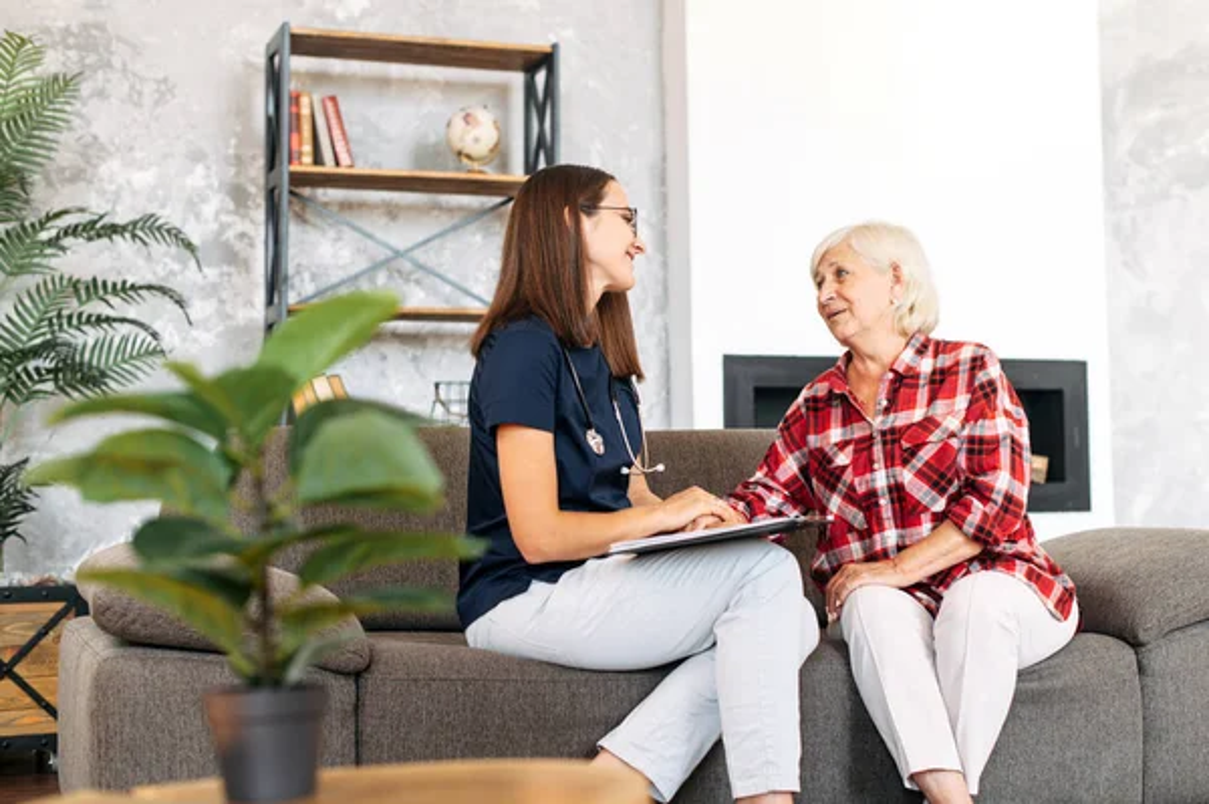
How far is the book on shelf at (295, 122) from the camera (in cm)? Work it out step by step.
Endpoints: (294, 89), (294, 165)
True size ≈ 23.4 cm
Size in pixels = 165 - 89 = 76 px
Focal length ≈ 1460 px
Distance = focal length · true size / size in pixels = 1460 · 23.4 / 76 = 449.5 cm
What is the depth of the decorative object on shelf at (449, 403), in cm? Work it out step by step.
Endpoints: (449, 380), (449, 424)
True size ≈ 14.1 cm
Size in pixels = 424 - 380 = 44 px
Distance = focal length · true size / size in pixels = 1460 · 14.1 / 44 = 467.9 cm
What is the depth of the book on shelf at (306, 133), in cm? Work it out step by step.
Endpoints: (306, 92), (307, 165)
True size ≈ 22.4 cm
Size in pixels = √((307 - 306)² + (165 - 92)²) = 73 px
Distance = focal length · true size / size in pixels = 1460 · 22.4 / 73 = 448.0 cm
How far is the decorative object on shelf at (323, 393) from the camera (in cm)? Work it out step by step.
Endpoints: (292, 403), (344, 385)
True size ≈ 14.1 cm
Size in pixels = √((344 - 292)² + (403 - 385)²) = 55 px
Distance = focal length · true size / size in pixels = 1460 · 14.1 / 55 = 374.3 cm
